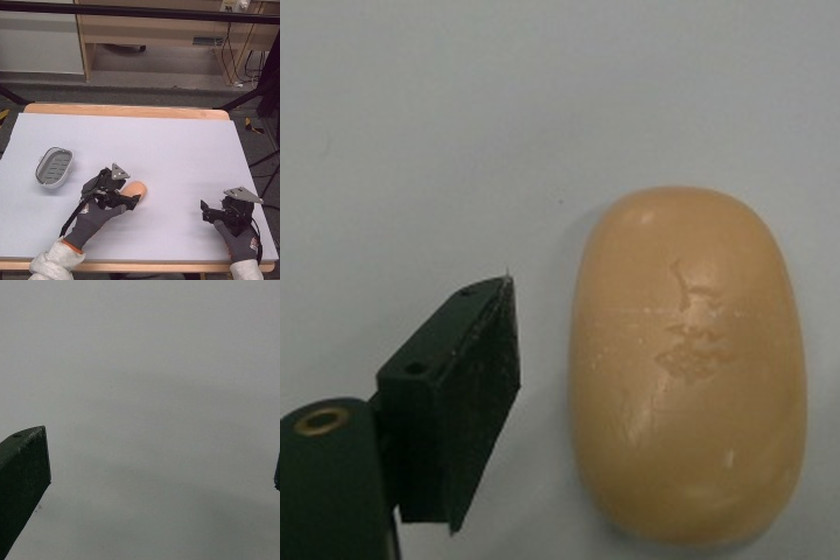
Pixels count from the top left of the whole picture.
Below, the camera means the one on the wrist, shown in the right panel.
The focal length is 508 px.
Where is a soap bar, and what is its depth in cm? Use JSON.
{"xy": [689, 363], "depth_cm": 11.4}
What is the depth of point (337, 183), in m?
0.161
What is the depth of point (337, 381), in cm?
13.4
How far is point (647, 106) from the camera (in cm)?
18.1
